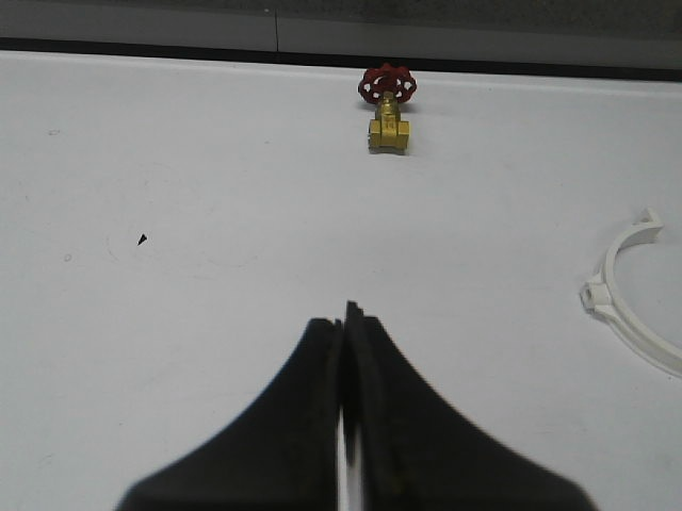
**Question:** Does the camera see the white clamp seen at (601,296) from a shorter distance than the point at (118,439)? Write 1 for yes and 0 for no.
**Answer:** 0

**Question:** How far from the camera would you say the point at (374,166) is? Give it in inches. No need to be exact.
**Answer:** 18 inches

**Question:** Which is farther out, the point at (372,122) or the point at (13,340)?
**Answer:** the point at (372,122)

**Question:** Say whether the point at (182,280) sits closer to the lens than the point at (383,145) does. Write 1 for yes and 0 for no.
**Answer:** 1

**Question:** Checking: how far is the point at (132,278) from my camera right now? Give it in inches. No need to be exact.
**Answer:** 14 inches

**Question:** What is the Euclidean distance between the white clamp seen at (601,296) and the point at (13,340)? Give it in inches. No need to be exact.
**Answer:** 15 inches

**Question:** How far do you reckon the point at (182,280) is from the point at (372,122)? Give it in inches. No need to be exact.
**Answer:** 8 inches

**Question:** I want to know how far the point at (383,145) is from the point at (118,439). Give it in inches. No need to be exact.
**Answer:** 12 inches

